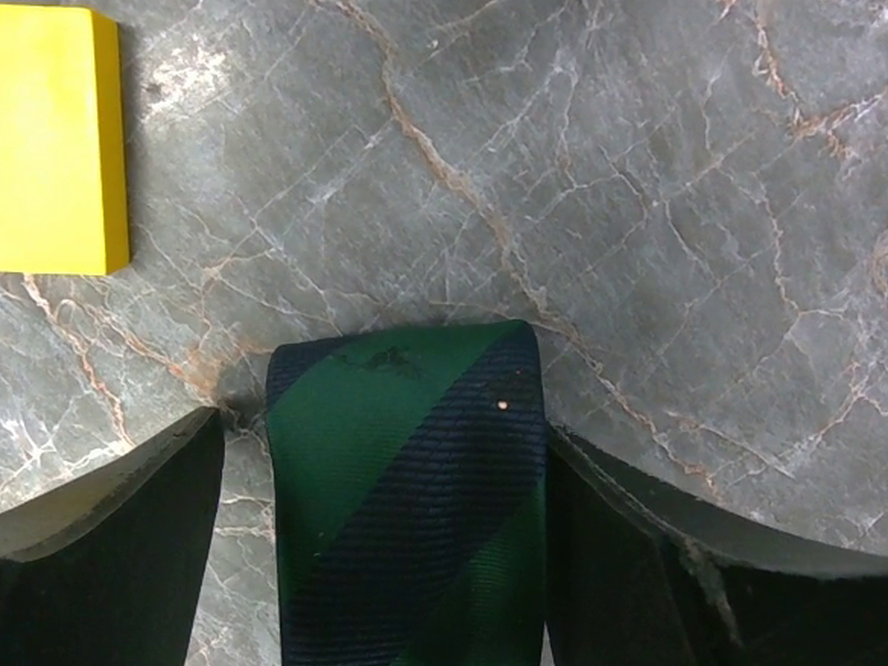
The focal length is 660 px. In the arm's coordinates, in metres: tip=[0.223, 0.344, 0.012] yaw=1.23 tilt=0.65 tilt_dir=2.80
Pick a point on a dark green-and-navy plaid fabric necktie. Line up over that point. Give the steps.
Dark green-and-navy plaid fabric necktie: pixel (406, 406)
Going straight down, the gripper lands at: (366, 418)
Offset right in the image ≈ 0.007 m
Offset up in the image ≈ 0.014 m
Image right, in the arm's axes = (cos(yaw), sin(yaw)) = (cos(1.23), sin(1.23)) = (0.334, 0.942)
Image up, in the arm's axes = (-sin(yaw), cos(yaw)) = (-0.942, 0.334)
Move = offset right × image right + offset up × image up = 0.007 × (0.334, 0.942) + 0.014 × (-0.942, 0.334) = (-0.011, 0.011) m
Target = tip + move = (0.223, 0.344) + (-0.011, 0.011) = (0.212, 0.355) m
Length of the move = √((-0.011)² + 0.011²) = 0.016 m
Lined up before the move (within 0.02 m)? 0.016 < 0.02, so yes
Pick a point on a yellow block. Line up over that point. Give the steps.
Yellow block: pixel (38, 52)
Going straight down, the gripper lands at: (366, 418)
Offset right in the image ≈ -0.062 m
Offset up in the image ≈ 0.076 m
Image right, in the arm's axes = (cos(yaw), sin(yaw)) = (cos(1.23), sin(1.23)) = (0.334, 0.942)
Image up, in the arm's axes = (-sin(yaw), cos(yaw)) = (-0.942, 0.334)
Move = offset right × image right + offset up × image up = -0.062 × (0.334, 0.942) + 0.076 × (-0.942, 0.334) = (-0.092, -0.033) m
Target = tip + move = (0.223, 0.344) + (-0.092, -0.033) = (0.131, 0.311) m
Length of the move = √((-0.092)² + (-0.033)²) = 0.098 m
Lined up before the move (within 0.02 m)? 0.098 ≥ 0.02, so no
